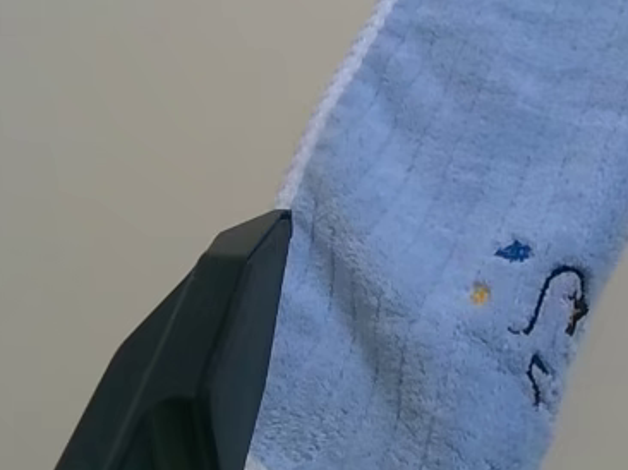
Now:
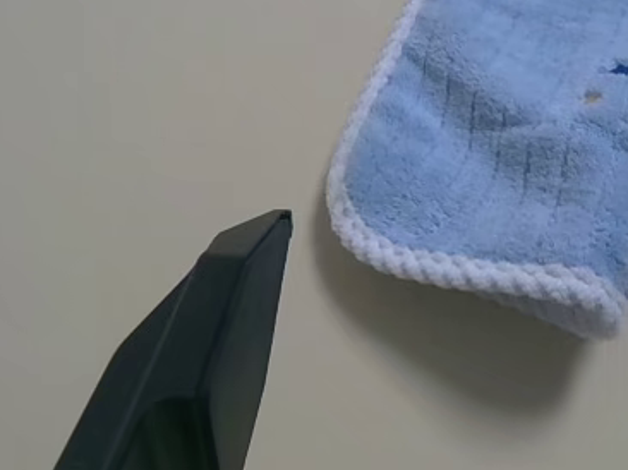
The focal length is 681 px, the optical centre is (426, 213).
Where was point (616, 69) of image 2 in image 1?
[512, 248]
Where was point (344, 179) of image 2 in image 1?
hidden
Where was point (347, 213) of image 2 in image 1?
hidden
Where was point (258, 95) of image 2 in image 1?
[132, 266]
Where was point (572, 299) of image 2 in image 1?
out of view
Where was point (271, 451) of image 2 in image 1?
out of view
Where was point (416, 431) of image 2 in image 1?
out of view
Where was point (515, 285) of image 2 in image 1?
out of view
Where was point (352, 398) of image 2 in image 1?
out of view
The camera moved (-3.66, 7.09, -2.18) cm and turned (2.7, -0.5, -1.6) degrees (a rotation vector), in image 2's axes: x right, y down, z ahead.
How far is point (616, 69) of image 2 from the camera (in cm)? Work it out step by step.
Same point in image 1: (512, 248)
Lens distortion: small
With the camera's turn undone = (512, 248) rotated by (-2.7, 0.5, 1.6) degrees = (517, 283)
Shift in y = 283 - 69 = 214 px
Pixels from centre = 283 - 213 = 70 px
Depth = (focal length × move down - pixels from centre × move ahead) / shift = (681 × 7.09 - 70 × (-2.18)) / 214 = (4828.29 - (-152.6)) / 214 = 4980.89 / 214 = 23.3 cm
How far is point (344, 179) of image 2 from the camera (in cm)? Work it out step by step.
Same point in image 1: hidden, so can't triangulate
Estimated depth ≈ 22.6 cm
